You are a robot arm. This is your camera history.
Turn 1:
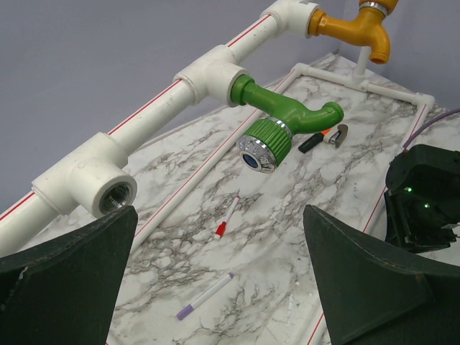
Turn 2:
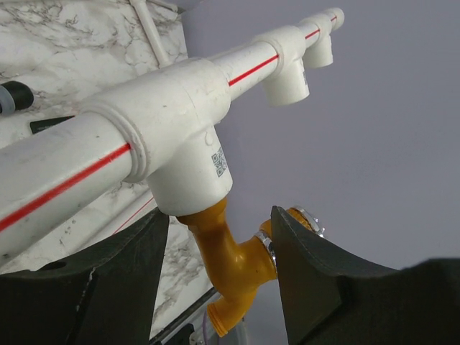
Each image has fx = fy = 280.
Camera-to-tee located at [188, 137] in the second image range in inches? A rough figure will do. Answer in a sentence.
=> By my estimate, the tee located at [188, 137] in the second image is 5 in from the camera.
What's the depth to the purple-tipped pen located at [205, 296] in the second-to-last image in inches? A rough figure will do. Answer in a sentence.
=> The camera sees the purple-tipped pen located at [205, 296] in the second-to-last image at a depth of 20 in.
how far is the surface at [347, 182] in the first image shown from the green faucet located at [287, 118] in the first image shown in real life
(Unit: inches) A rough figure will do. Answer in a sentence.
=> Going straight from the green faucet located at [287, 118] in the first image shown to the surface at [347, 182] in the first image shown covers 18 in.
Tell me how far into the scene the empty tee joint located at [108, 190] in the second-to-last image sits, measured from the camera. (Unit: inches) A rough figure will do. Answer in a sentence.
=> From where the picture was taken, the empty tee joint located at [108, 190] in the second-to-last image is about 8 in away.
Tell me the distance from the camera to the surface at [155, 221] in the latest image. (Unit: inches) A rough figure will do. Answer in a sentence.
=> By my estimate, the surface at [155, 221] in the latest image is 5 in from the camera.
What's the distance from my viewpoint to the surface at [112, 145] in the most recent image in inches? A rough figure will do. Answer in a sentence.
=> From where the picture was taken, the surface at [112, 145] in the most recent image is about 4 in away.
